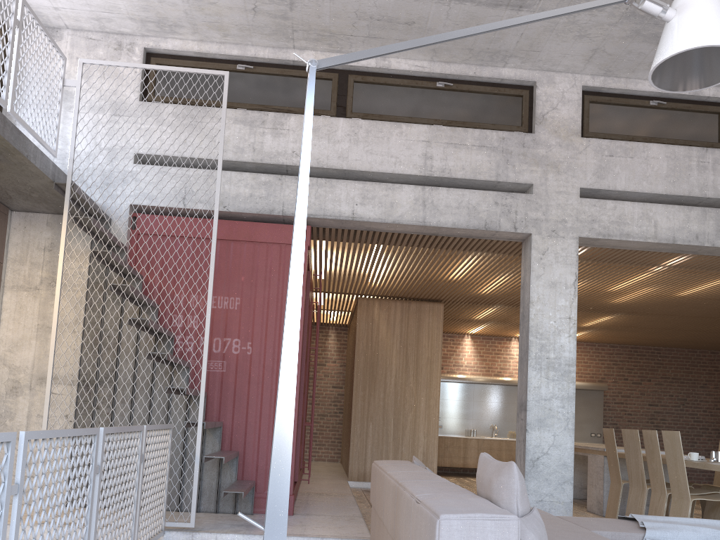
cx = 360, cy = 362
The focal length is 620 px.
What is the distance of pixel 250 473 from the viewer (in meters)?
6.44

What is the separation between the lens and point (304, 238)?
2687mm

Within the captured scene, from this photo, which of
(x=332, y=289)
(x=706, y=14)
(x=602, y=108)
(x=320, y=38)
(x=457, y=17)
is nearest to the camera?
(x=706, y=14)

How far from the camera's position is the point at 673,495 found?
20.6 ft

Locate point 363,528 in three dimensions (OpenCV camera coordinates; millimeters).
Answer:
(37, 1575, 5866)

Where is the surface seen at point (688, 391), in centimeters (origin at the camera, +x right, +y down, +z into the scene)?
(792, 69, 1489)

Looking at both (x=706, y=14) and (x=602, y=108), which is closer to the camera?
(x=706, y=14)

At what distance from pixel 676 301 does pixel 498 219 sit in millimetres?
4670

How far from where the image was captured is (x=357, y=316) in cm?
1049

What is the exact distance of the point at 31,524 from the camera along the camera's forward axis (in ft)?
9.12

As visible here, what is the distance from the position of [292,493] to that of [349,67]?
4.68m

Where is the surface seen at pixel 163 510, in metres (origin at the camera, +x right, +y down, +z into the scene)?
(-1.66, 1.25, 5.21)

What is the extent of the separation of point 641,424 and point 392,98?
11.0 metres

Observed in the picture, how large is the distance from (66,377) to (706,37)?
598cm

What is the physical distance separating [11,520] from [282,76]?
18.8 feet

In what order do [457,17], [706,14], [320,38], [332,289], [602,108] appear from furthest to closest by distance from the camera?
[332,289] > [602,108] > [320,38] > [457,17] > [706,14]

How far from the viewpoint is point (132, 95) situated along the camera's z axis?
6592 millimetres

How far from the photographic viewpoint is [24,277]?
250 inches

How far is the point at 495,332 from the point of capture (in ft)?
46.1

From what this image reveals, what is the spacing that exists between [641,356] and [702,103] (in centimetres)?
876

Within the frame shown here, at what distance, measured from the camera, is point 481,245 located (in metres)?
7.32

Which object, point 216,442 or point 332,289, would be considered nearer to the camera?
point 216,442

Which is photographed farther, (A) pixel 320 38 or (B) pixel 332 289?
(B) pixel 332 289
